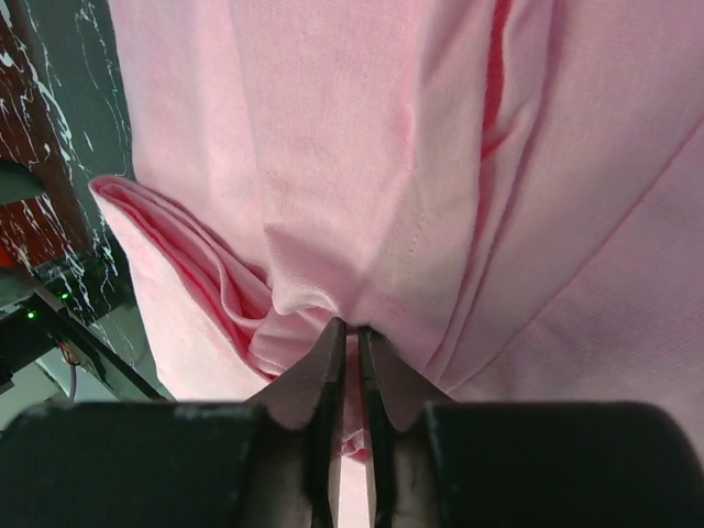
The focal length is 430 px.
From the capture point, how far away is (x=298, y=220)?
0.132m

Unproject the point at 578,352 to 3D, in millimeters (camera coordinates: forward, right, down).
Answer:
(108, 56, 21)

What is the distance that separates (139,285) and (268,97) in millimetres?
158

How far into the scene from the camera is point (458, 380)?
0.136 m

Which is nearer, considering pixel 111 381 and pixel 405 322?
pixel 405 322

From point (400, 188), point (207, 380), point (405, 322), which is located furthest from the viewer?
point (207, 380)

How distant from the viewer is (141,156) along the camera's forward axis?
0.177m

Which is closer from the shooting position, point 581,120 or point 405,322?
point 581,120

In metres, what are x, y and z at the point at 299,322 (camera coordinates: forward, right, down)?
(0.154, -0.020, 0.019)

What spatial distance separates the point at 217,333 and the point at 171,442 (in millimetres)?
161

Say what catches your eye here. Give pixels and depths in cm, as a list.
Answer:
- pink cloth (363, 219): 11.8 cm

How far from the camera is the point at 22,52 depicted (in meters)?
0.200

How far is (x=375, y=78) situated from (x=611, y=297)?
7.3 cm

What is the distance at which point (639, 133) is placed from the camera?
0.256 feet

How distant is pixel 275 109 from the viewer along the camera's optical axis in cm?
11.7

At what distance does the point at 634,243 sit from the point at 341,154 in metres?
0.070

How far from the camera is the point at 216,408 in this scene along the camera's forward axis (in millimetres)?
34

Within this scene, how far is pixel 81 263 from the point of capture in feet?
1.093
